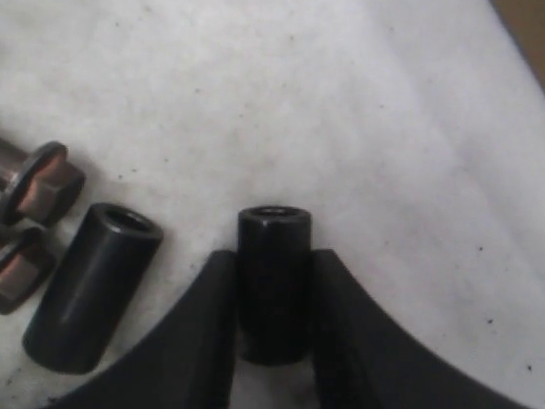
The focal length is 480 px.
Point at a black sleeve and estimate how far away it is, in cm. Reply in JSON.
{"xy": [273, 232], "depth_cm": 10.7}
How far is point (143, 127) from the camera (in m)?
0.119
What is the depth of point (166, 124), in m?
0.120
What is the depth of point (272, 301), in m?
0.107
